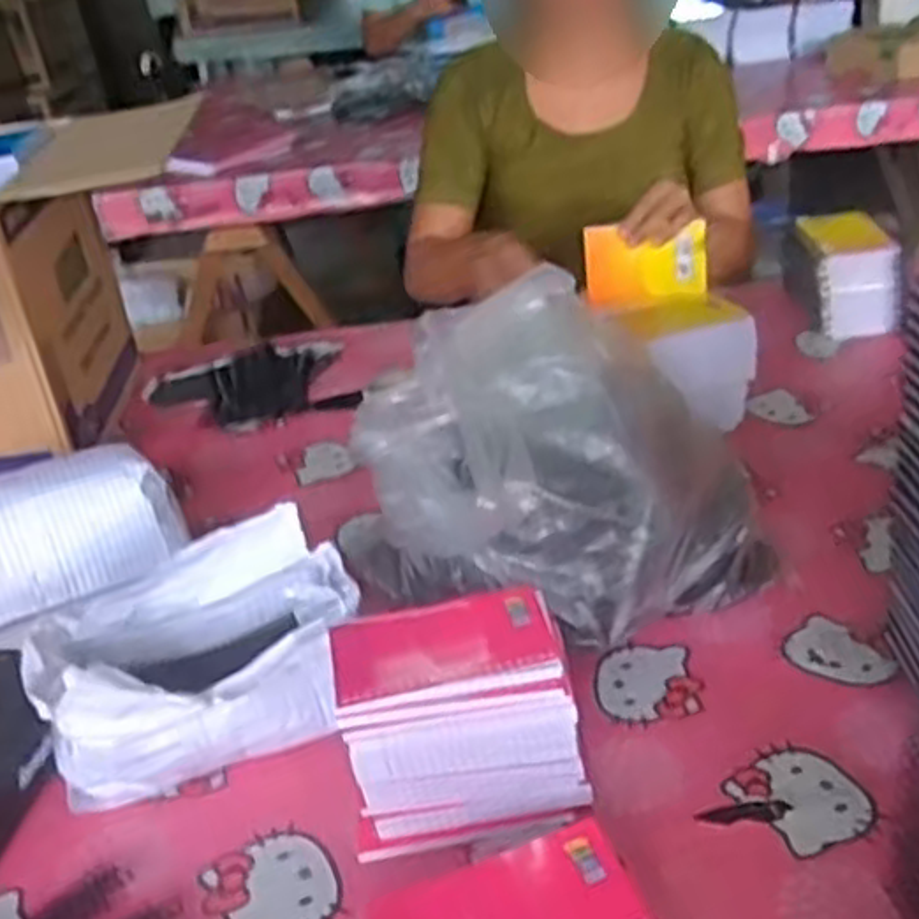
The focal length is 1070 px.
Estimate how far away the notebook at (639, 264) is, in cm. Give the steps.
Opposite edges: (584, 264), (707, 264)
Physical size: about 13.6 cm
Size in pixels = 707 - 584 = 123 px
Depth = focal length * physical size / size in pixels = 1070 * 13.6 / 123 = 118.3 cm
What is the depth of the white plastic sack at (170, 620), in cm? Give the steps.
Opposite edges: (38, 716), (358, 591)
Physical size: about 22.7 cm
Size in pixels = sqrt((358 - 38)^2 + (716 - 591)^2) = 344 px
Depth = focal length * physical size / size in pixels = 1070 * 22.7 / 344 = 70.6 cm
